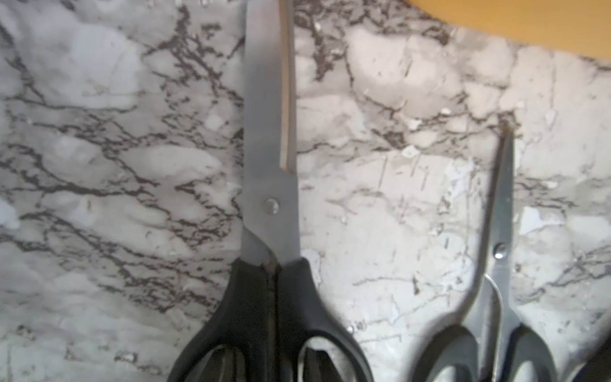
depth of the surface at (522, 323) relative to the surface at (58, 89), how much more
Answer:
49 millimetres.
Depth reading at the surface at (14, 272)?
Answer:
74 millimetres.
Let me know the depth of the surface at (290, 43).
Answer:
88 millimetres.
